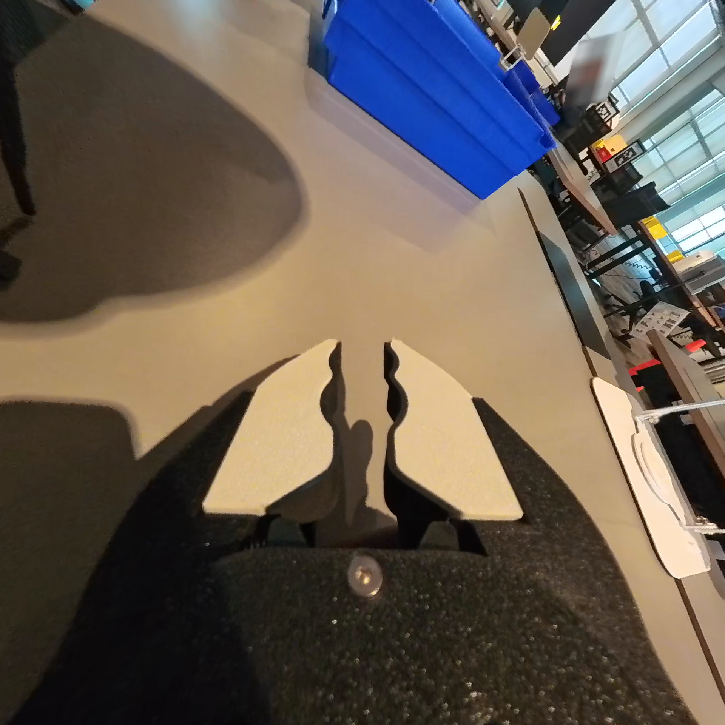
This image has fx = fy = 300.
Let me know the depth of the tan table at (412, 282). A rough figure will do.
About 26 cm.
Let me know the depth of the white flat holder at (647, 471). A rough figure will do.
About 37 cm.
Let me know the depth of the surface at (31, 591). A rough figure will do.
About 9 cm.
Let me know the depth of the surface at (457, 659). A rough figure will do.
About 4 cm.
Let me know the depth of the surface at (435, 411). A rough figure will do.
About 9 cm.
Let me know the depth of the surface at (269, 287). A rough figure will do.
About 18 cm.
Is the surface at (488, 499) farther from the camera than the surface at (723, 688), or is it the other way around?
The surface at (723, 688).
